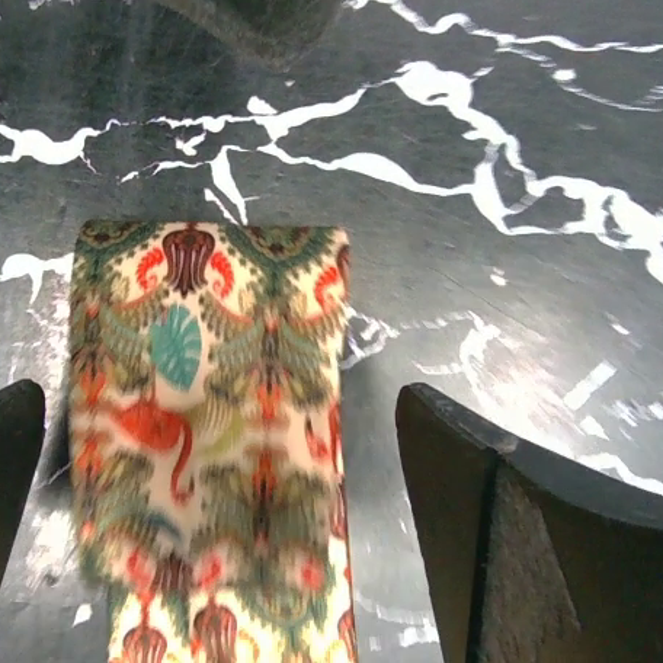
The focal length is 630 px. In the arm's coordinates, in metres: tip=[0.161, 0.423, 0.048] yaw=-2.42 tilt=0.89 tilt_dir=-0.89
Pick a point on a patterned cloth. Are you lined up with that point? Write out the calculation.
Patterned cloth: at (208, 317)
Going straight down, the gripper lands at: (216, 395)
Error right in the picture ≈ -0.003 m
Error up in the picture ≈ 0.018 m
Picture right, in the arm's axes = (cos(yaw), sin(yaw)) = (cos(-2.42), sin(-2.42)) = (-0.751, -0.661)
Picture up, in the arm's axes = (-sin(yaw), cos(yaw)) = (0.661, -0.751)
Move = error right × picture right + error up × picture up = -0.003 × (-0.751, -0.661) + 0.018 × (0.661, -0.751) = (0.014, -0.012) m
Target = tip + move = (0.161, 0.423) + (0.014, -0.012) = (0.175, 0.411) m
Length of the move = √(0.014² + (-0.012)²) = 0.018 m
Lined up (within 0.02 m)? 0.018 < 0.02, so yes
